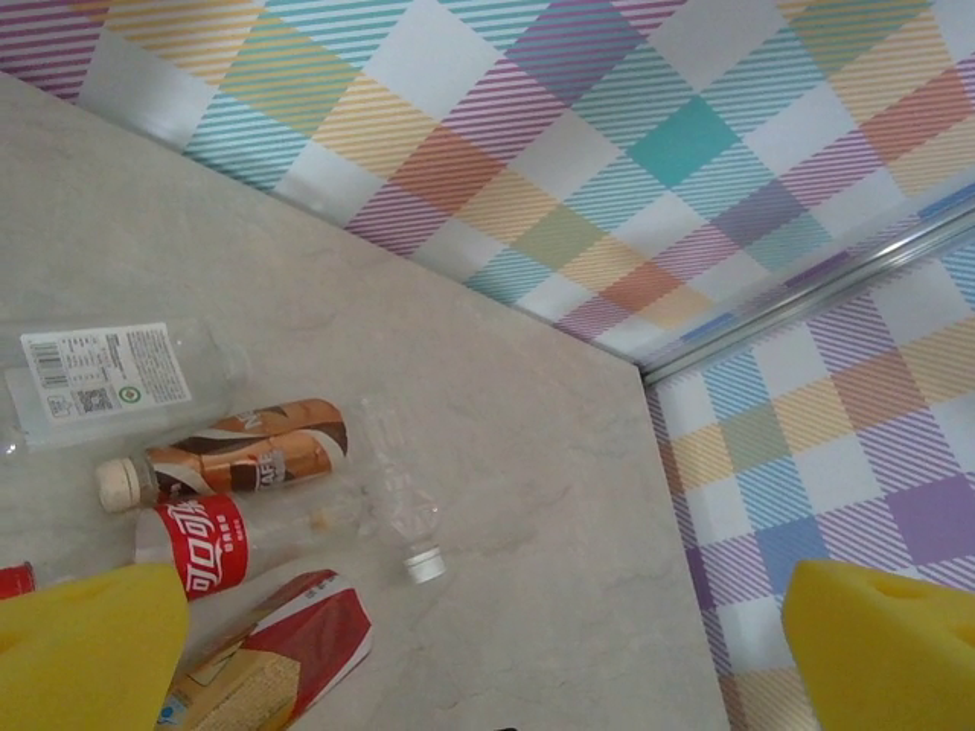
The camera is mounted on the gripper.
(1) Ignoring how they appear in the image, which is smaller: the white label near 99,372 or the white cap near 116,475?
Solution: white cap
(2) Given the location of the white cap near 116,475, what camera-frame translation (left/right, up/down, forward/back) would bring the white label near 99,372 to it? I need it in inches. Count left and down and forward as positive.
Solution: [-0.4, 2.6, 0.0]
